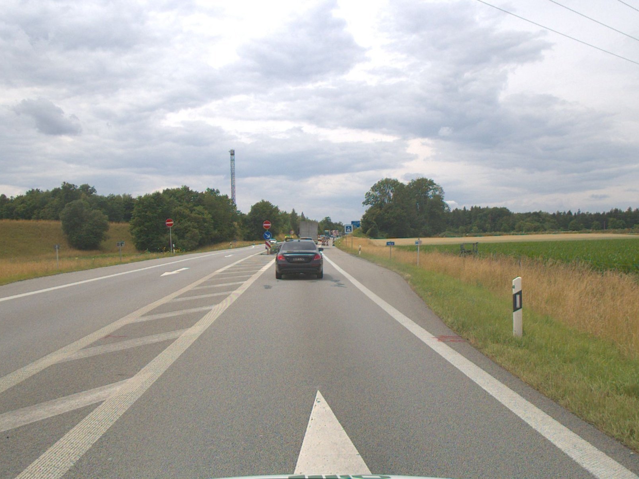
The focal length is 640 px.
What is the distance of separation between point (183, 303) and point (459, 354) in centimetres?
813

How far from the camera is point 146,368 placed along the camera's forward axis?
24.5 feet

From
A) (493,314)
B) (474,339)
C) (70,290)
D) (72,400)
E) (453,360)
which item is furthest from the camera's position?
(70,290)

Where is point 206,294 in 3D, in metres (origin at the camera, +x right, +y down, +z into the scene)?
(-3.08, 1.43, 17.50)

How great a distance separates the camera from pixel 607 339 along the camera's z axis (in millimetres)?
10998

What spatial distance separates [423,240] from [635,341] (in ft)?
67.1

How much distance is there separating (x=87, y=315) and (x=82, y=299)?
3.66m

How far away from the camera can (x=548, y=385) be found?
6.69m

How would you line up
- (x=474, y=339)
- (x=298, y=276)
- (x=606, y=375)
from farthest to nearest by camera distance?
1. (x=298, y=276)
2. (x=474, y=339)
3. (x=606, y=375)

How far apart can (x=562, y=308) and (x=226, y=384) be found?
36.3 feet

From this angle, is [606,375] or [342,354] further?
[342,354]

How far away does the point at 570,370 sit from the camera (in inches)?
272

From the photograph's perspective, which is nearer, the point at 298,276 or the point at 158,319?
the point at 158,319

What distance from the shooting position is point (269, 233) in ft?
200

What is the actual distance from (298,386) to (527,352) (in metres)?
3.14

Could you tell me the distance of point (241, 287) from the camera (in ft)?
65.2

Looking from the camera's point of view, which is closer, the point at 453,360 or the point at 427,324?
the point at 453,360

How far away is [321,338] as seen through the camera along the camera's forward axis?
32.3 ft

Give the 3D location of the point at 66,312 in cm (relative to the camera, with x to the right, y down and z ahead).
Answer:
(-517, 142, 1309)

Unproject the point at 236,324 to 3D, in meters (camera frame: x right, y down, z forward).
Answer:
(-1.47, 1.43, 11.37)

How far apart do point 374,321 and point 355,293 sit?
20.6 feet

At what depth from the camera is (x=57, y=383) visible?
6.64 meters

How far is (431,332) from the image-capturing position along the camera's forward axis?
417 inches
